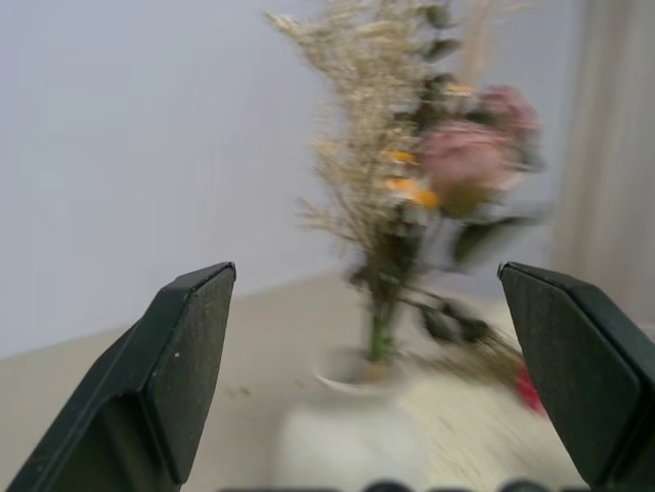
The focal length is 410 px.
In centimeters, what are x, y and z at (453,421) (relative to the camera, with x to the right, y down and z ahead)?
(12.3, 17.0, 39.1)

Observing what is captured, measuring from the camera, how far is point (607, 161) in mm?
1072

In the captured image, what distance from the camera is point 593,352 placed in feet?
0.22

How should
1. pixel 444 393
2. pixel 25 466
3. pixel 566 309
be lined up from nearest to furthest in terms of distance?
pixel 25 466 → pixel 566 309 → pixel 444 393

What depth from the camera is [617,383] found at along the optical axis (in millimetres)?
63

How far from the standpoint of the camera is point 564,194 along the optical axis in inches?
44.70

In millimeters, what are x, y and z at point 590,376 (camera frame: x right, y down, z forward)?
(46, 22, 69)

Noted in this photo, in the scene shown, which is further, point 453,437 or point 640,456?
point 453,437

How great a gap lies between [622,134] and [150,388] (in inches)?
51.19

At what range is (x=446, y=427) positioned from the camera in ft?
1.25

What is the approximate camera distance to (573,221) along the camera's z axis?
1133 millimetres

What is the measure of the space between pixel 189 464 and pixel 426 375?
45.0 cm

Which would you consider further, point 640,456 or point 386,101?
point 386,101

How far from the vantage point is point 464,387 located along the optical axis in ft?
1.50

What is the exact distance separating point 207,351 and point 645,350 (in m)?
0.08

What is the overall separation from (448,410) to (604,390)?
379 mm

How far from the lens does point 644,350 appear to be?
63mm

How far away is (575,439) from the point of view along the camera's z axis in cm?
7.5

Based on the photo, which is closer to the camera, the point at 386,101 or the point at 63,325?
the point at 386,101

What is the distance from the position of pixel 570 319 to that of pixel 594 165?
4.104 feet

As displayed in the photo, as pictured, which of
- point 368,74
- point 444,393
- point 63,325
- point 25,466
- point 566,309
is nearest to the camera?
point 25,466

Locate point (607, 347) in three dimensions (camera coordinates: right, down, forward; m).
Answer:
(0.046, 0.016, 0.065)

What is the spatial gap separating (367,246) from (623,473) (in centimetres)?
14.8
